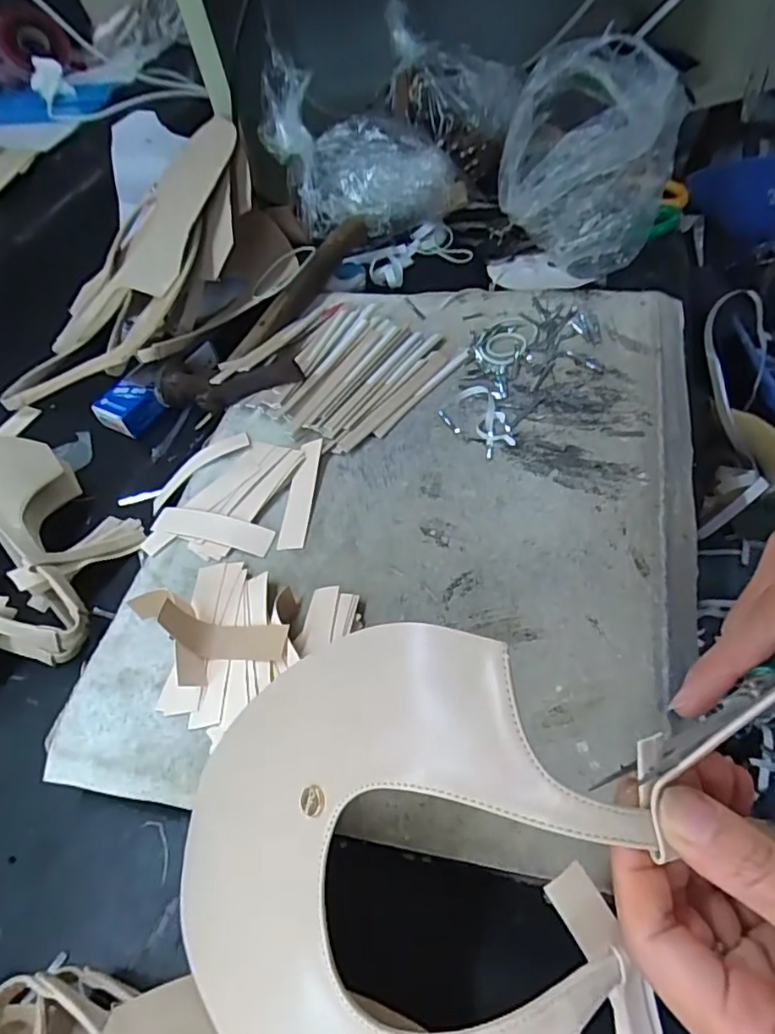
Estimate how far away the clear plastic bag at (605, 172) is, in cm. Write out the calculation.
Edge pixels: (633, 37), (550, 262)
Real size ≈ 19.1 cm
Size in pixels = √((633 − 550)² + (262 − 37)²) = 240 px
Focal length ≈ 600 px
Depth = focal length × real size / size in pixels = 600 × 19.1 / 240 = 47.8 cm
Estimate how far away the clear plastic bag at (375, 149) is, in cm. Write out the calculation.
Edge pixels: (261, 75), (466, 201)
Real size ≈ 21.6 cm
Size in pixels = √((466 − 261)² + (201 − 75)²) = 241 px
Depth = focal length × real size / size in pixels = 600 × 21.6 / 241 = 53.8 cm
